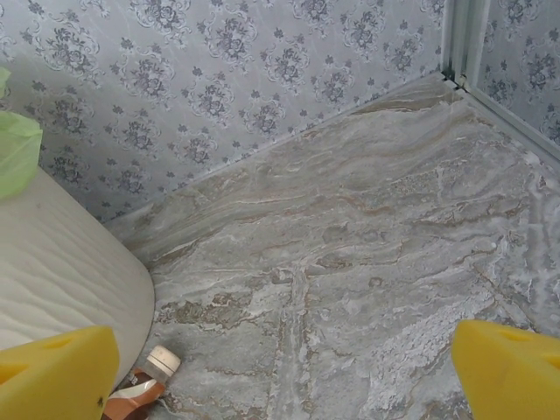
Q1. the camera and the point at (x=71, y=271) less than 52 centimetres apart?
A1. yes

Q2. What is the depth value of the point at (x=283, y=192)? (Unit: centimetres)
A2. 47.0

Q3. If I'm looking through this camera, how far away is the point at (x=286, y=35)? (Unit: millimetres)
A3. 442

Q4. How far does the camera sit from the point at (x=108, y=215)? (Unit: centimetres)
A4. 56.3

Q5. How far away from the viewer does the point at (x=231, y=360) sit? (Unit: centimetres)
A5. 35.4

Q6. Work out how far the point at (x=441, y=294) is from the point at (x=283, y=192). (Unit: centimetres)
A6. 23.3

